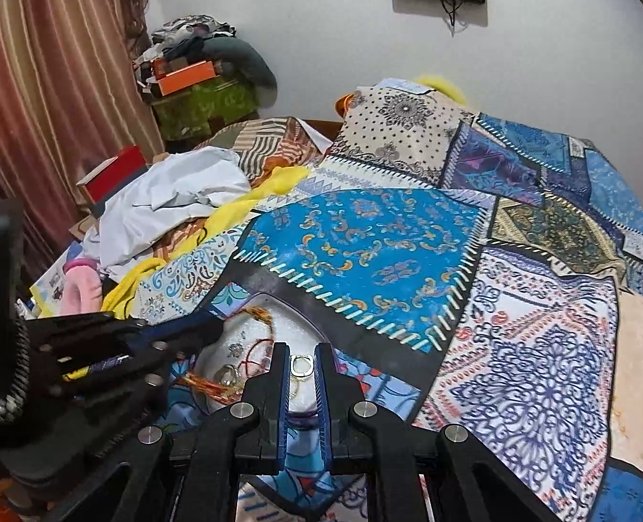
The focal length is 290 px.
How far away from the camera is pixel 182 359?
0.140 meters

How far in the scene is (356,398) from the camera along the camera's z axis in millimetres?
88

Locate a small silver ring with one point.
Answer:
(302, 364)

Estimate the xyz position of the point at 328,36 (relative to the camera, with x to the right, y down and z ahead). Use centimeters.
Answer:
(6.3, -109.3, 113.1)

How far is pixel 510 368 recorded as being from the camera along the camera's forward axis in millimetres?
166

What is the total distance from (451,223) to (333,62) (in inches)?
51.67

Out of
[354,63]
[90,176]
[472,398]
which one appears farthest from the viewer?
[354,63]

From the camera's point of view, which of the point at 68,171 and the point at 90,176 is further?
the point at 68,171

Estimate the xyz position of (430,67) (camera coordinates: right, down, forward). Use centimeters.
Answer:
(50.4, -86.8, 105.1)

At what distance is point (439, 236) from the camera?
0.966ft

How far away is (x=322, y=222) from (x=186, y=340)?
0.184m

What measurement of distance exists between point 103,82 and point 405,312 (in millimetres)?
1826

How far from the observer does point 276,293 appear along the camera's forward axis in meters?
0.248

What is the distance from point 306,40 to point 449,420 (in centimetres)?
160.1

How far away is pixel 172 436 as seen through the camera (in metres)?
0.066

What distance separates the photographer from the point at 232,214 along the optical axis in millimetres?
427

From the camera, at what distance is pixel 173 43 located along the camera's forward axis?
3.519ft

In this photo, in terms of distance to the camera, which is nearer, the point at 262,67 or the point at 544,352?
the point at 544,352
